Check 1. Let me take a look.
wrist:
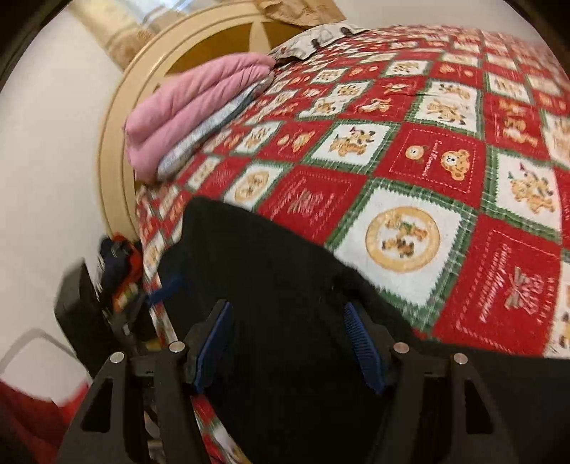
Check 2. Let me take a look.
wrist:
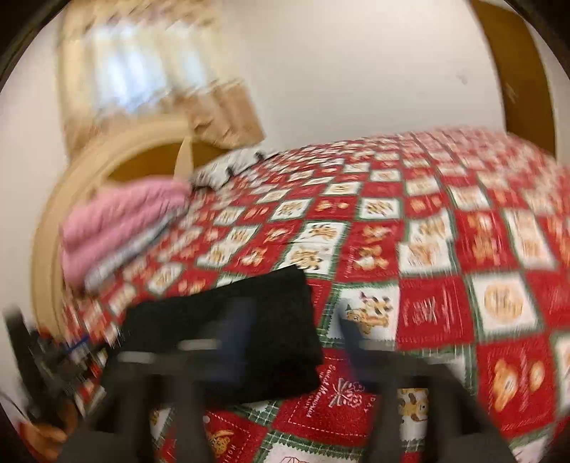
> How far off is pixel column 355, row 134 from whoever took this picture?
173.4 centimeters.
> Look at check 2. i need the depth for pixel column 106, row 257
49.7 centimeters.
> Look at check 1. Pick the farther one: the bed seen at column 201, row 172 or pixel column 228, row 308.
The bed seen at column 201, row 172.
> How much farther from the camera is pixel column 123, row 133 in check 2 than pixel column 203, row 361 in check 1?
70.7 centimeters.
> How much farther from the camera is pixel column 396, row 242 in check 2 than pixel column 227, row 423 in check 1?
17.8 centimeters.
